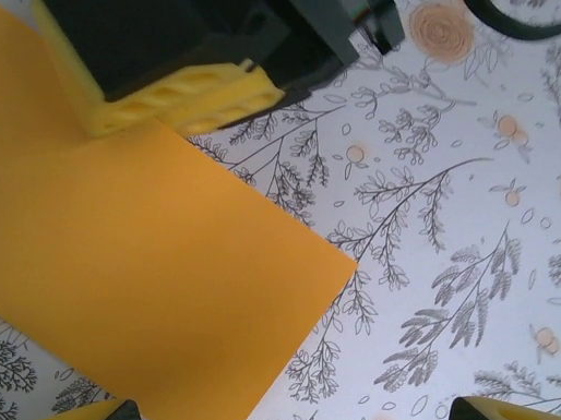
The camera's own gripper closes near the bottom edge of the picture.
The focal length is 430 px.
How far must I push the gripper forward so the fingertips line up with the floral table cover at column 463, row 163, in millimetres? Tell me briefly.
About 155 mm, forward only.
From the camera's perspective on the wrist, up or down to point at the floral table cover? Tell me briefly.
Shift up.
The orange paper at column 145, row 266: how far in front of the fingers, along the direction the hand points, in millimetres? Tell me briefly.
Still 77 mm.
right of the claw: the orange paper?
no
